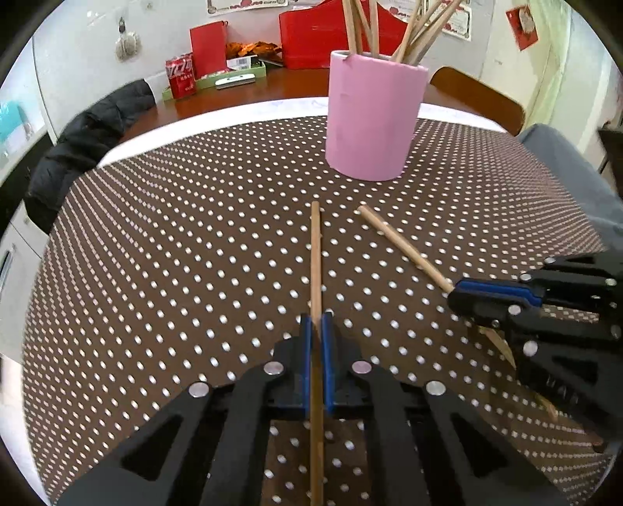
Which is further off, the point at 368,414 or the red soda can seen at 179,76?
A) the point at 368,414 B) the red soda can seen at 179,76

B)

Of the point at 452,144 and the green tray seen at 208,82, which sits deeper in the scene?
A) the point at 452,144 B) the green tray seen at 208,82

B)

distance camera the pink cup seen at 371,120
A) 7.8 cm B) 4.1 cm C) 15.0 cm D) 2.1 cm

C)

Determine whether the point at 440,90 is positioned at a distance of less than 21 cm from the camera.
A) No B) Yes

A)

